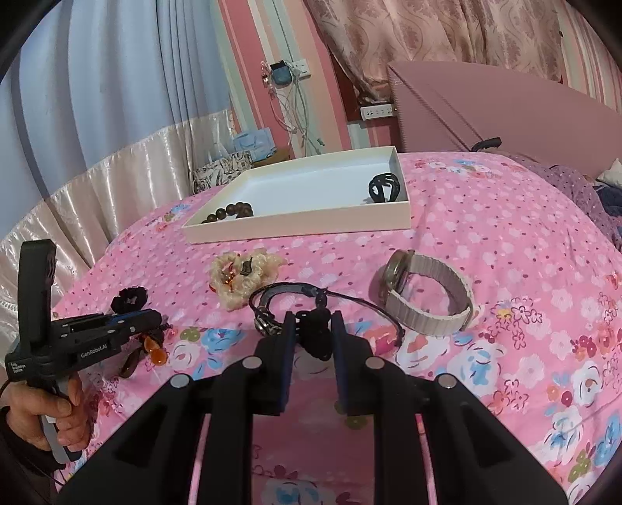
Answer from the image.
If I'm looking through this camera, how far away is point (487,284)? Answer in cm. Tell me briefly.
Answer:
15.7 centimeters from the camera.
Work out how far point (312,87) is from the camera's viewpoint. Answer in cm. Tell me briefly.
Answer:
Roughly 90.2 centimeters from the viewpoint.
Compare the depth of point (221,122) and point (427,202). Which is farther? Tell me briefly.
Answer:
Point (221,122).
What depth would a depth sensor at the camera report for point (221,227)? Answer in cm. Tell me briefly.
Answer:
I'd say 31.0 centimeters.
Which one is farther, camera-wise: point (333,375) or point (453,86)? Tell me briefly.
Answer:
Point (453,86), it's more distant.
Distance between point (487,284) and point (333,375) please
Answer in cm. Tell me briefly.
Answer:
The distance is about 14.1 centimeters.
